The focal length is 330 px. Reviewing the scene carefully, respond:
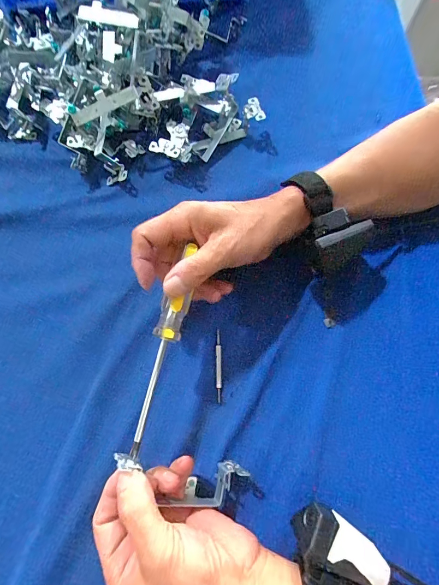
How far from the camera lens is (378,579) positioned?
0.744 ft

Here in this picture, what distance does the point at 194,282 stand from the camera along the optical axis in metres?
0.261

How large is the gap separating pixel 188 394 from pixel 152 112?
1.005 ft

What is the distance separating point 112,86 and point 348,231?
285 mm

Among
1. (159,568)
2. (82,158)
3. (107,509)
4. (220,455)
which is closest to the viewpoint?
(159,568)

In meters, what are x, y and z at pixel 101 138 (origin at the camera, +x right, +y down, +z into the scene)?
(-0.127, -0.166, 0.358)

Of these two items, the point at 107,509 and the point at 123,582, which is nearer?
the point at 123,582

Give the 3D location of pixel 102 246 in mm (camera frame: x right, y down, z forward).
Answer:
(-132, -52, 378)

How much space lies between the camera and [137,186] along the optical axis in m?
0.378

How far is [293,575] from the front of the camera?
23.6cm

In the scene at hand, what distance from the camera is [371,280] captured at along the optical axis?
1.170 feet

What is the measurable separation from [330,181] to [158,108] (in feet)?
0.688

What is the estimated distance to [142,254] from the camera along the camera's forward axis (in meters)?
0.274

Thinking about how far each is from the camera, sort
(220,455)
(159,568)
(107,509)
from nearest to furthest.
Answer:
1. (159,568)
2. (107,509)
3. (220,455)

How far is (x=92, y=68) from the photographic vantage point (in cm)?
34.3

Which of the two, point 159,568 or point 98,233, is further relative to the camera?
point 98,233

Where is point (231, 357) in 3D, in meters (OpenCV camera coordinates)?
(0.012, 0.064, 0.328)

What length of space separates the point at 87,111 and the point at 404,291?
1.274 feet

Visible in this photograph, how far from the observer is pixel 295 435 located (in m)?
0.325

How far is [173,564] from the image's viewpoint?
0.667 feet

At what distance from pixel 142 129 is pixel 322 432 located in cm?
38.2

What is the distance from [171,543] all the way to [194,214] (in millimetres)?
230
